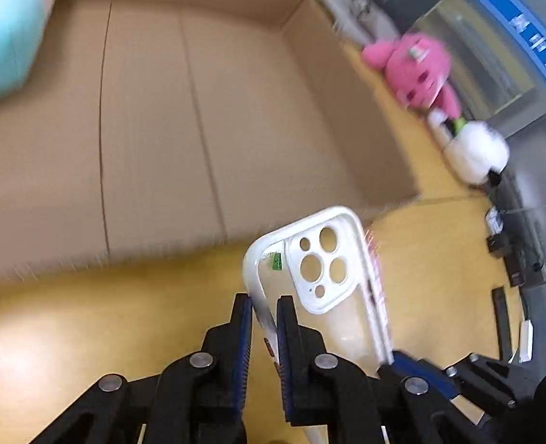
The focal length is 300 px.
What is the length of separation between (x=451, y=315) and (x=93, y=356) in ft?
1.413

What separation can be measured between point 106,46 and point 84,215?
0.189 meters

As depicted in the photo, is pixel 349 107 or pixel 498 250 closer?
pixel 349 107

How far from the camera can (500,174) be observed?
45.4cm

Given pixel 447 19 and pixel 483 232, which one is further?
pixel 447 19

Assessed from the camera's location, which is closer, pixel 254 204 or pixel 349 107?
pixel 254 204

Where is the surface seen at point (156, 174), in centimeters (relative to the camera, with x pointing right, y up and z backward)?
(-9.0, 3.7, -21.5)

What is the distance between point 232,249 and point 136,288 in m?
0.081

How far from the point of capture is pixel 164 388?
6.2 centimetres

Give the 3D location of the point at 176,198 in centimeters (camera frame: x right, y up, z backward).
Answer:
(-7.4, 1.8, -21.7)

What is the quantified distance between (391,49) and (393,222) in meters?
0.417

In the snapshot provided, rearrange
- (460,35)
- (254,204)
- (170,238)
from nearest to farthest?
(170,238) → (254,204) → (460,35)

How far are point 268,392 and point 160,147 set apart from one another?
214mm

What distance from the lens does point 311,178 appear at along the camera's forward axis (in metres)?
0.298

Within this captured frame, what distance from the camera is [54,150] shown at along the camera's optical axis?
0.575 feet

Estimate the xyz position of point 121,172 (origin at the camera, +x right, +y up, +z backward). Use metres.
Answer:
(-0.115, 0.038, -0.201)

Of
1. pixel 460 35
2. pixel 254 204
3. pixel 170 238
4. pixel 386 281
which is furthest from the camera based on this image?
pixel 460 35

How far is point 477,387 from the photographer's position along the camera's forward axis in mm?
154

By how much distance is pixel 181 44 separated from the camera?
28.1cm

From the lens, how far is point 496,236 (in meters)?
0.498

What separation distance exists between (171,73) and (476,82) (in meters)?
0.806

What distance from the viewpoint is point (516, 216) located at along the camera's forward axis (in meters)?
0.585

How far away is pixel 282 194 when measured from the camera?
0.889 ft
